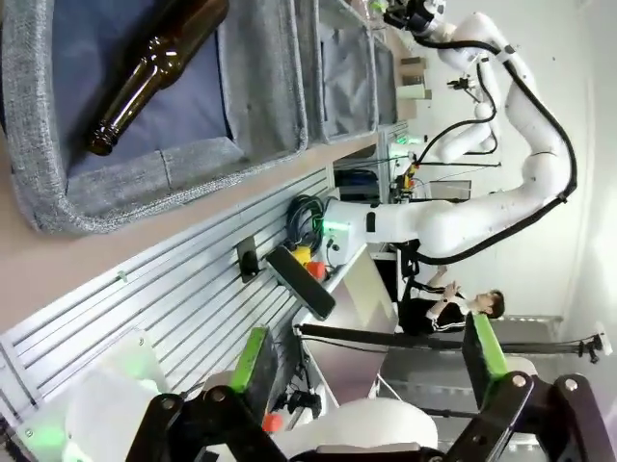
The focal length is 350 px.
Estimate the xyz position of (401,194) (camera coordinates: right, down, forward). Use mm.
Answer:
(600, -268, 2195)

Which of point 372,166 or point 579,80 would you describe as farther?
point 579,80

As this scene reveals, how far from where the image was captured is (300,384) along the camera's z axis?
828 millimetres

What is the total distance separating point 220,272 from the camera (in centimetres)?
62.2

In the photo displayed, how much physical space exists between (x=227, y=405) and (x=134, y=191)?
0.748 ft

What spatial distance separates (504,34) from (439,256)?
9.735 ft

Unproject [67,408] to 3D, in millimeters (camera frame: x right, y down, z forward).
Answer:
(-291, 208, 312)

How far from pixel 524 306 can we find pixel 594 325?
0.969 m

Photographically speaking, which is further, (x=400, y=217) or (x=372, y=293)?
(x=372, y=293)

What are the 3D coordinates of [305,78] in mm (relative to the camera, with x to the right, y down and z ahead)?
(-4, -193, 398)

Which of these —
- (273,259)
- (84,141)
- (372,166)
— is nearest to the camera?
(84,141)

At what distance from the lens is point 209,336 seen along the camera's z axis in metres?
0.590

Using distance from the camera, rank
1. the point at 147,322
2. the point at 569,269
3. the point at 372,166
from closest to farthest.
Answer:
1. the point at 147,322
2. the point at 372,166
3. the point at 569,269

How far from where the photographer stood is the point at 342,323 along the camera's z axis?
39.30 inches

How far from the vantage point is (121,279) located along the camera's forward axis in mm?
420

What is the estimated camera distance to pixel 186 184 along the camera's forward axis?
31.4cm

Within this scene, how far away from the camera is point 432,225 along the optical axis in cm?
85.9

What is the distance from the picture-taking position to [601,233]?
96.47 inches

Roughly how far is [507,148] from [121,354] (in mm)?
3387

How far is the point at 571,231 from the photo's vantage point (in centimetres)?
287.7

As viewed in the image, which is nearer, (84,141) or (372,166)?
(84,141)

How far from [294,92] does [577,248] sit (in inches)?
149.96

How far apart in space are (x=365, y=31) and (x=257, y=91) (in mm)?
350
